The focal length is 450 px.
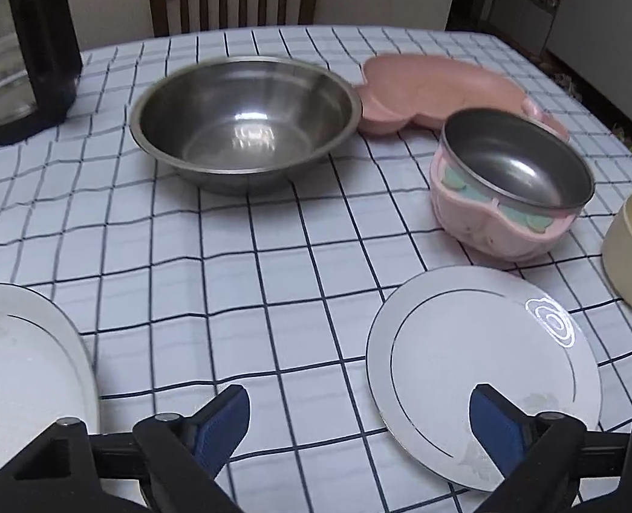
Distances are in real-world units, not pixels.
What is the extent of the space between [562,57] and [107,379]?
2.72 m

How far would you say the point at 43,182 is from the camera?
0.35 m

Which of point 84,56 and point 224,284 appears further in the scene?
point 84,56

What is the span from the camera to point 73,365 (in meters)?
0.22

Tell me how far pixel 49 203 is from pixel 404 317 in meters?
0.30

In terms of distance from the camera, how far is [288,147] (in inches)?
15.55

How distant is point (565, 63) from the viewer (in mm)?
2178

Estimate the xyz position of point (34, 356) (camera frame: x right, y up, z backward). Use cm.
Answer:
(-17.3, -5.7, -23.3)

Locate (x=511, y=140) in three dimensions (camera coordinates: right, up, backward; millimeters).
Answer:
(163, 100, -349)

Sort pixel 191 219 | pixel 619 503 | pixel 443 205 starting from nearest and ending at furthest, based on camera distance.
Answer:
pixel 619 503 → pixel 443 205 → pixel 191 219

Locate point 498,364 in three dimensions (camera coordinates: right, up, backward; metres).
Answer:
(0.114, -0.067, -0.262)

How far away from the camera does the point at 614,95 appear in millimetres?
1846

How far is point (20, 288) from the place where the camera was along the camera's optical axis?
0.24 meters

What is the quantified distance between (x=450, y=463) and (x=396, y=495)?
0.03m

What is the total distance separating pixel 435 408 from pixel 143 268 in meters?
0.21

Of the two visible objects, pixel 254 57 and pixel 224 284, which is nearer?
pixel 224 284

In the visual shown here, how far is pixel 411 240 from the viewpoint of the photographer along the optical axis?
33.3 cm

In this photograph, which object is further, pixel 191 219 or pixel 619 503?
pixel 191 219

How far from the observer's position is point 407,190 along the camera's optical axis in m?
0.37

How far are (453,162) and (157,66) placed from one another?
1.292ft

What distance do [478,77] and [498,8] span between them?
108.68 inches

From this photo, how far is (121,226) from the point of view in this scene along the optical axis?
32.3 centimetres

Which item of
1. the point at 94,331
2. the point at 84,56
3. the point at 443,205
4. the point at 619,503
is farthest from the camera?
the point at 84,56
